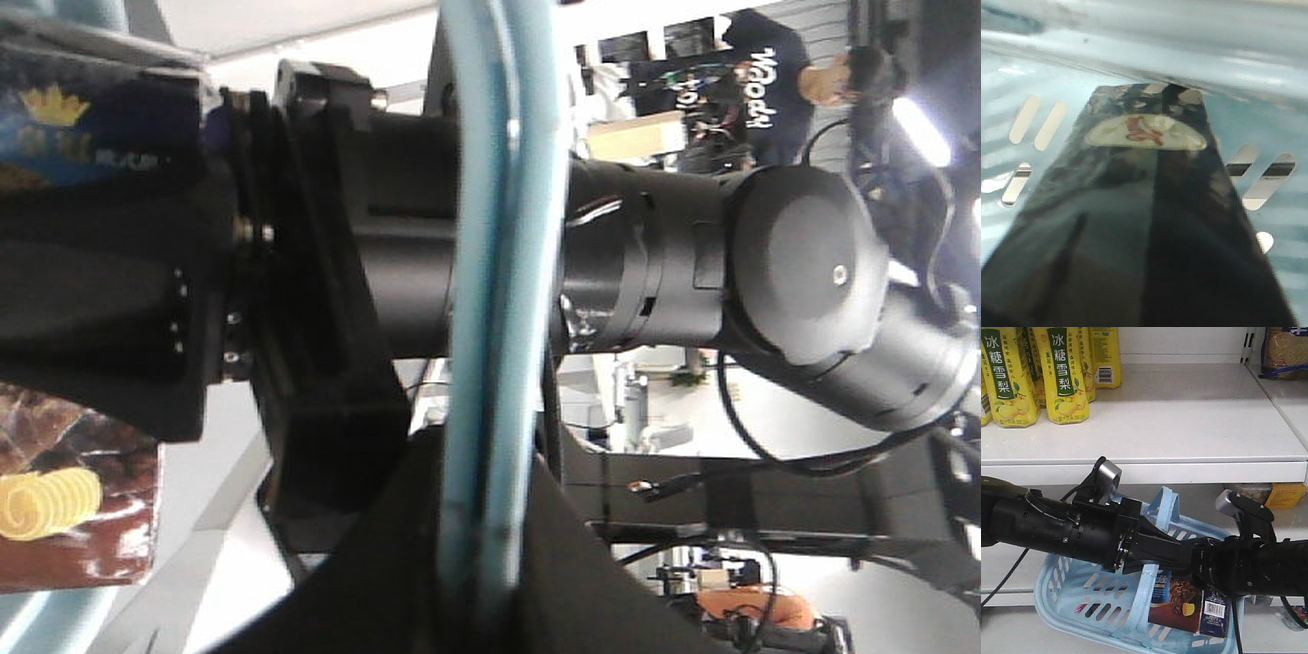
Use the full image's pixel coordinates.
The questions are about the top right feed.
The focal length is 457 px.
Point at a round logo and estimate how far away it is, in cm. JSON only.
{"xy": [1142, 130], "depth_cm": 11.8}
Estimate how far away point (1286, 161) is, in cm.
21.9
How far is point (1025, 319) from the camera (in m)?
0.07
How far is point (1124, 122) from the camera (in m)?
0.13
